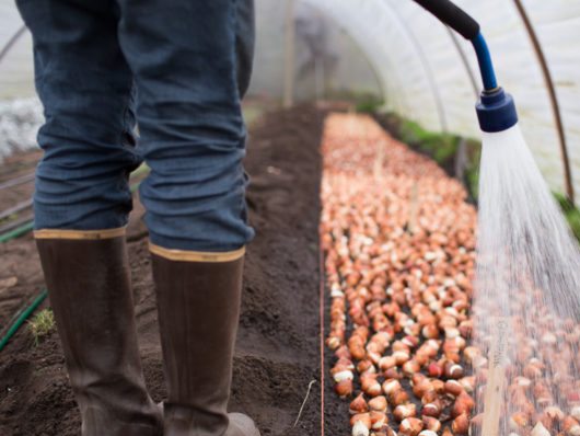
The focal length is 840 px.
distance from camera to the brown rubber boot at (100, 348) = 4.0 feet.
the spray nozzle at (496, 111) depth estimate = 4.5 feet.
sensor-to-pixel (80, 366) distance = 4.0 feet.
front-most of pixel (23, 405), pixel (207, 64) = Pixel (207, 64).
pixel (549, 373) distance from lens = 5.9 feet.
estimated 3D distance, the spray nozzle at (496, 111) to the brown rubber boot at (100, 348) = 2.4 feet.
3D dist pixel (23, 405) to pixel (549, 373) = 3.5 feet.
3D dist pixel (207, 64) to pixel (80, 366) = 1.6 feet.
